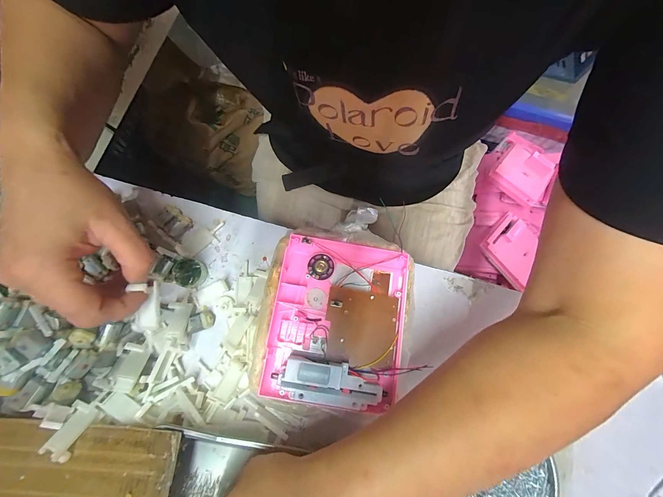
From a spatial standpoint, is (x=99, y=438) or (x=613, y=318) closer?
(x=613, y=318)

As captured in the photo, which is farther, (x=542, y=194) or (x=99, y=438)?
(x=542, y=194)

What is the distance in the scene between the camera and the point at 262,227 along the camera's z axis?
35.4 centimetres

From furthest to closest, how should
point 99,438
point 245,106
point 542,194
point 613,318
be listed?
point 245,106, point 542,194, point 99,438, point 613,318

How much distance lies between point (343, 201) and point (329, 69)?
23.7 cm

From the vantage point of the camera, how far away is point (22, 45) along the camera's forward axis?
9.30 inches

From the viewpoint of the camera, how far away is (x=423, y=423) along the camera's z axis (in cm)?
18.3

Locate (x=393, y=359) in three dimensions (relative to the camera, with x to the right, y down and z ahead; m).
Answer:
(0.062, 0.111, 0.283)

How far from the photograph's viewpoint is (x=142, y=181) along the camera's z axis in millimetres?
781

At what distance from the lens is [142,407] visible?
27.0cm

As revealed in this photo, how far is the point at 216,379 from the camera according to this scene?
305 mm

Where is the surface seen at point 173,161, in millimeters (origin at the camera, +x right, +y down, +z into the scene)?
(-479, -264, 862)

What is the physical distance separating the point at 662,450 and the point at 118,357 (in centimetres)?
59.2

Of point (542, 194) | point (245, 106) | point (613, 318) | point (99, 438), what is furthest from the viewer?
point (245, 106)

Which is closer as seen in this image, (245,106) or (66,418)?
(66,418)

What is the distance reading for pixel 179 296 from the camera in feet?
1.05

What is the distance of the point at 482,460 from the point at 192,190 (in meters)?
0.99

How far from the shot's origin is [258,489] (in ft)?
0.70

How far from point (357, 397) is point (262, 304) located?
0.446 ft

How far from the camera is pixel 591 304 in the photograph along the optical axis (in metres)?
0.17

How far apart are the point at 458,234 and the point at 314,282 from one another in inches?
10.46

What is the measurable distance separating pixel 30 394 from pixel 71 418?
0.170 ft

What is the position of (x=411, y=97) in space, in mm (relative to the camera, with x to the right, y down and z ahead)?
(60, -114, 214)
